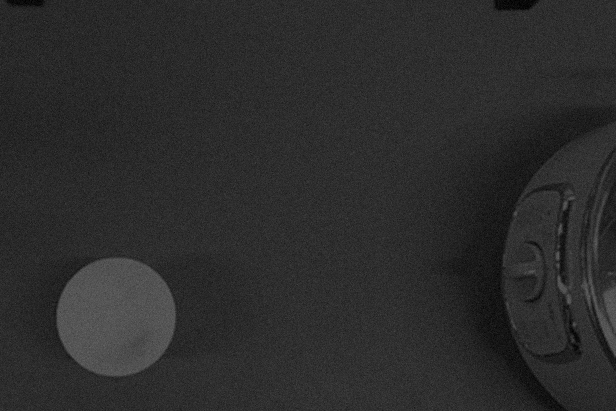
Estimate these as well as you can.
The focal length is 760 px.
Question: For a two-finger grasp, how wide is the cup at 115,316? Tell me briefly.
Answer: Close to 80 millimeters.

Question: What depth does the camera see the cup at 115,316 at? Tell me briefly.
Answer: Approximately 524 millimeters.

